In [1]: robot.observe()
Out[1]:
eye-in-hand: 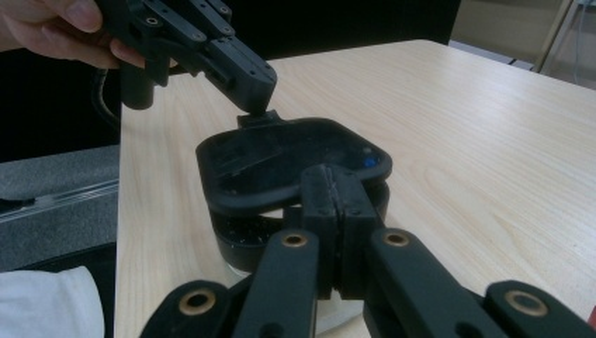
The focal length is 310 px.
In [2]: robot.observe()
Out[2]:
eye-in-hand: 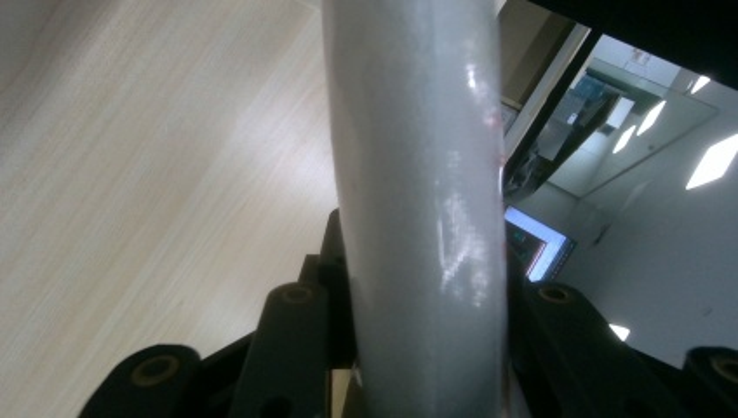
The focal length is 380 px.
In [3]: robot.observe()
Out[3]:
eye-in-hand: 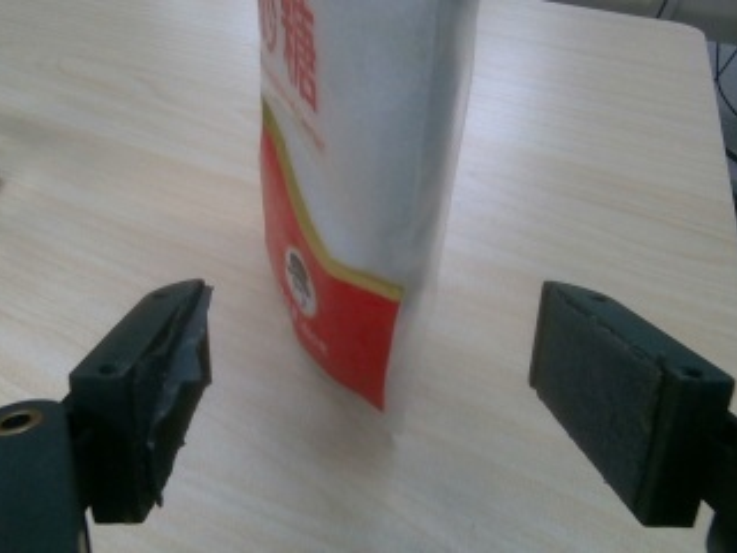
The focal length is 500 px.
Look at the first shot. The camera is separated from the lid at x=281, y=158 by 130 mm.
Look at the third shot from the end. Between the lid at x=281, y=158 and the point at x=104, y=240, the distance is 1190 mm.
